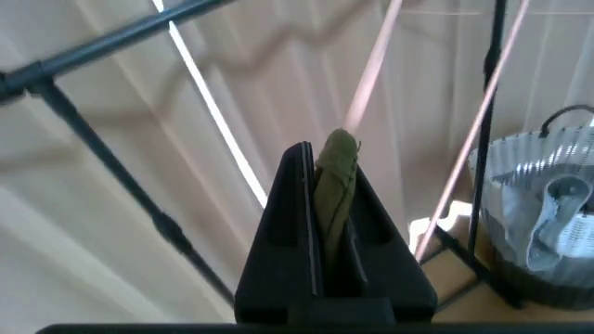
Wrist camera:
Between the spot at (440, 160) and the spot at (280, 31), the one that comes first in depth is the spot at (280, 31).
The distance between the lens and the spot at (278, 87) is 67.2 centimeters.
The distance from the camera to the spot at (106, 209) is 67.3 centimeters.
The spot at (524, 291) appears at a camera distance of 91.6 centimeters.
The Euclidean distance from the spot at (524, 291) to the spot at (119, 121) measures 120.0 centimeters.
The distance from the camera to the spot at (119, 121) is 58.5 centimeters.
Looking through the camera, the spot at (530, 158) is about 91.3 centimeters away.
